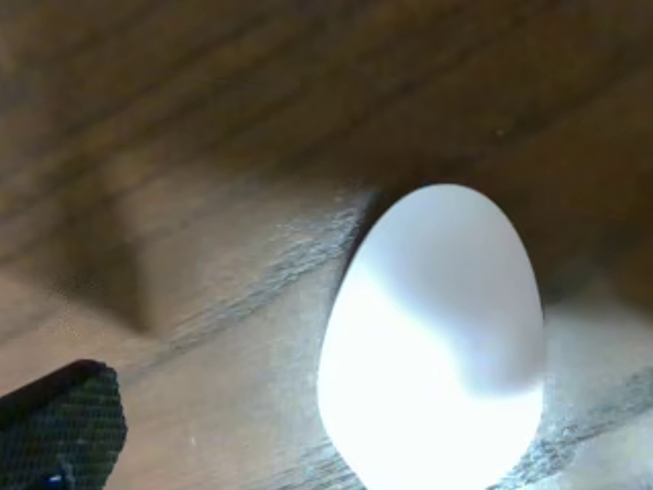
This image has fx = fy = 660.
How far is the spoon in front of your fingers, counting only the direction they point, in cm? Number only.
0.7
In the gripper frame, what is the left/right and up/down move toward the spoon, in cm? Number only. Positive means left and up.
-0.1, +0.8
